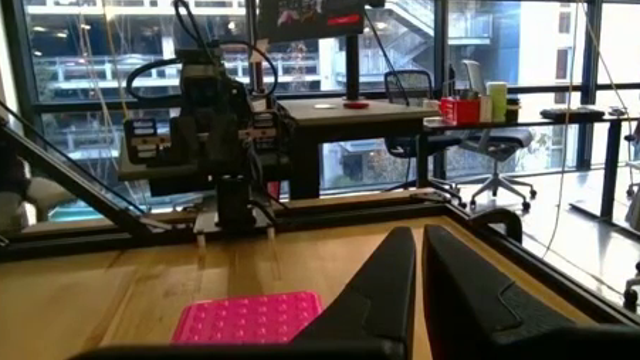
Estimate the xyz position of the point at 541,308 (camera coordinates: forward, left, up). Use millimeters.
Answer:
(64, -32, -19)

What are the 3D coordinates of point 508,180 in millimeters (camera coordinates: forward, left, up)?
(3558, -1513, -7)

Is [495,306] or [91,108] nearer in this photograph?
[495,306]

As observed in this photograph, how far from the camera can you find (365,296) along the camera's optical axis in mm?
71

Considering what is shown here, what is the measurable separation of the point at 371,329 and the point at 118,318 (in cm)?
54.2

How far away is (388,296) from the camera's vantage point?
7.0cm

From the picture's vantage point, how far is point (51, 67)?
3219mm

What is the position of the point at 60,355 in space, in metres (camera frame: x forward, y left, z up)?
(0.474, 0.247, -0.168)

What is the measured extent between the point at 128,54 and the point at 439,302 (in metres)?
3.528

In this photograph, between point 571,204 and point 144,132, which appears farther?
point 571,204

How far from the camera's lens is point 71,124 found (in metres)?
3.292

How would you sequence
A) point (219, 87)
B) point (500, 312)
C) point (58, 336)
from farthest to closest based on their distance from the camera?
point (219, 87), point (58, 336), point (500, 312)

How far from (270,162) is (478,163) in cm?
288.7

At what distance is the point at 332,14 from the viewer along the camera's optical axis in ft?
3.917

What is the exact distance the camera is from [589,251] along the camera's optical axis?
2.593m

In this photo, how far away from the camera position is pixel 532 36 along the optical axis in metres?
3.534

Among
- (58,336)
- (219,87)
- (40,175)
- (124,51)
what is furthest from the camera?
(124,51)

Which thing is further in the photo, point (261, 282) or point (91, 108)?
point (91, 108)

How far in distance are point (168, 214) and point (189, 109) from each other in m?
0.261

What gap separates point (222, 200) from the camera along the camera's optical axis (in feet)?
2.461

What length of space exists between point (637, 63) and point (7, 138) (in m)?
4.429

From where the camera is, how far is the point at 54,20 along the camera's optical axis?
3163 mm

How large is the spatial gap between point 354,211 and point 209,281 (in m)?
0.298
